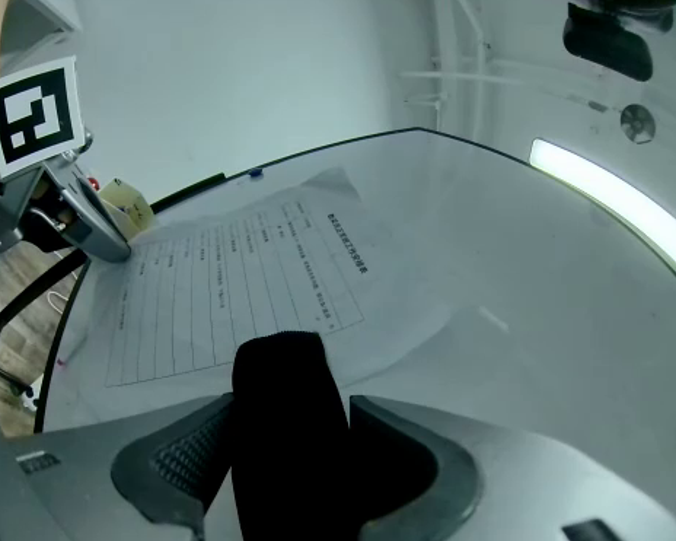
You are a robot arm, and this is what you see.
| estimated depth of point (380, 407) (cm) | 7.8 |
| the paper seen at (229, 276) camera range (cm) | 19.5 |
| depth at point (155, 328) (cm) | 15.1 |
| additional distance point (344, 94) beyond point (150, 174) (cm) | 54.4 |
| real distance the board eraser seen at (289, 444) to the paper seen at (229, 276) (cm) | 16.0 |
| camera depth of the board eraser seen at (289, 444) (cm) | 8.1 |
